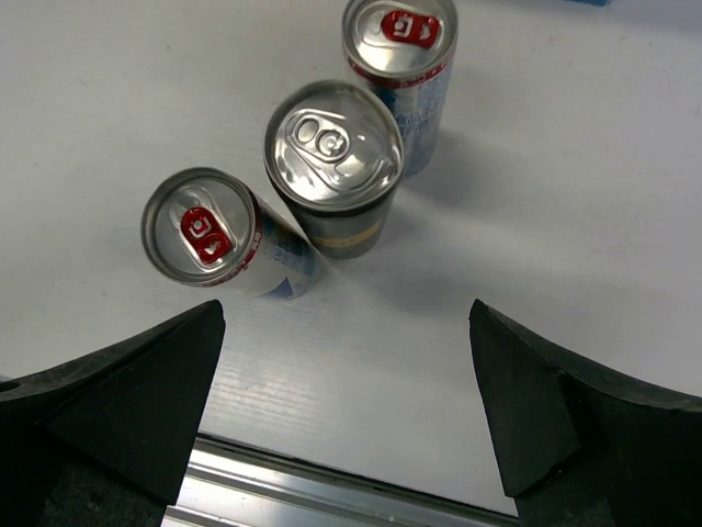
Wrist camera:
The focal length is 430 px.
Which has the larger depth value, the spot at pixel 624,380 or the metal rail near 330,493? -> The metal rail near 330,493.
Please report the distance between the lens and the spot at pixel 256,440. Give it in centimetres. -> Roughly 29.8 centimetres.
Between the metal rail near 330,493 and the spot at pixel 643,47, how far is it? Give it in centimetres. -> Roughly 38.6 centimetres.
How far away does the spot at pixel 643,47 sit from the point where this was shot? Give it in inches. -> Roughly 12.3 inches.
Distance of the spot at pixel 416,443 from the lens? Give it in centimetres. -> Roughly 28.7 centimetres.
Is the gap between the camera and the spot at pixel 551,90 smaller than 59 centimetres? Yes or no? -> Yes.
